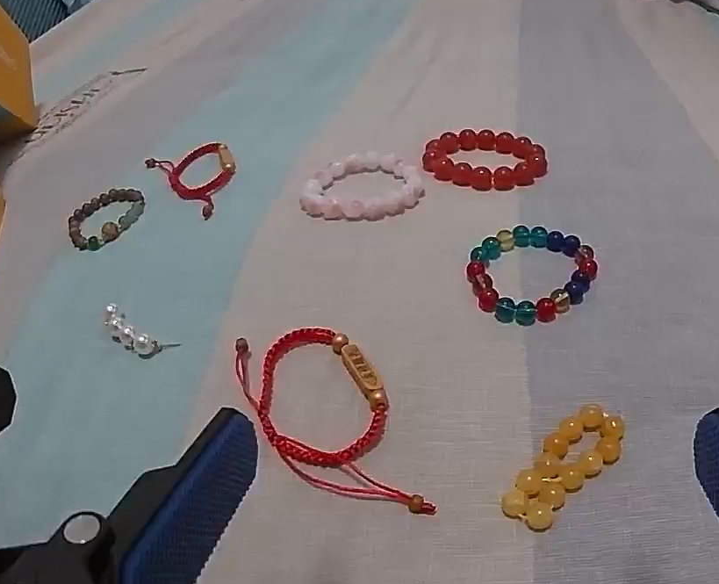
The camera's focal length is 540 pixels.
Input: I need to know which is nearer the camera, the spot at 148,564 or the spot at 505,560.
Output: The spot at 148,564
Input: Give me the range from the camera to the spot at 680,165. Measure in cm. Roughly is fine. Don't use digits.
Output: Thirty-two centimetres
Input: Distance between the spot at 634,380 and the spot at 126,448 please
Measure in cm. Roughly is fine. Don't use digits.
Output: Twenty-three centimetres
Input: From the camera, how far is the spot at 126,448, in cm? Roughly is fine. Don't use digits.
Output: Twenty-two centimetres
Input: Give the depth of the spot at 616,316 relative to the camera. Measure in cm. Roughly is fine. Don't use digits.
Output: Twenty-three centimetres
